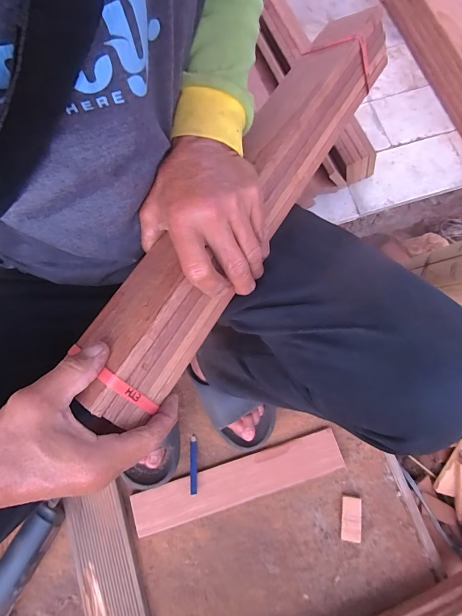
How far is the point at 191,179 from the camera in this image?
239 mm

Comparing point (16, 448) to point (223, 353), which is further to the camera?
point (223, 353)

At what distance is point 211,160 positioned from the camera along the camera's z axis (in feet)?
0.828

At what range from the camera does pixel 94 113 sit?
18.4 centimetres

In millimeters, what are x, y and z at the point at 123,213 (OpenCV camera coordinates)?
(-85, -74, 259)

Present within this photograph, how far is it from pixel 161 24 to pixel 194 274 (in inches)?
5.48

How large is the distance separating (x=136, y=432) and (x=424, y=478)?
0.593 meters

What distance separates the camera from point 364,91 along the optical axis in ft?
1.220

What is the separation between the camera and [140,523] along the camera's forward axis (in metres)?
0.522

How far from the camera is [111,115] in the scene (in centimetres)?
18.9

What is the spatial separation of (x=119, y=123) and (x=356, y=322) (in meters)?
0.191

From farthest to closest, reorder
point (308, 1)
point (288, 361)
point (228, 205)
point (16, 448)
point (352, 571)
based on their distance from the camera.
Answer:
point (308, 1) > point (352, 571) > point (288, 361) > point (228, 205) > point (16, 448)

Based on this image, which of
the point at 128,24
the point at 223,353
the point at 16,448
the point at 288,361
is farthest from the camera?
the point at 223,353

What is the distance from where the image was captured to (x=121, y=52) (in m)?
0.162

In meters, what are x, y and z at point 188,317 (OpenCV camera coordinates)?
(-0.033, 0.008, 0.257)

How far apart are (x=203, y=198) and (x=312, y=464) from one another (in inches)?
19.05

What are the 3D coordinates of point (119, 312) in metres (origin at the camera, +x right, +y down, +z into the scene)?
(-0.087, 0.003, 0.255)

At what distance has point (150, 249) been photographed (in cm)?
29.0

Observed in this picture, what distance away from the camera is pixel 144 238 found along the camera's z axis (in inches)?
11.25

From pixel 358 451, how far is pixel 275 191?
18.45 inches

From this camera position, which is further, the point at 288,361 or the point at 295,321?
the point at 288,361

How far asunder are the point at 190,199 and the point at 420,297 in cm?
17.2

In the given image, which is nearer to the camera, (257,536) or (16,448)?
(16,448)
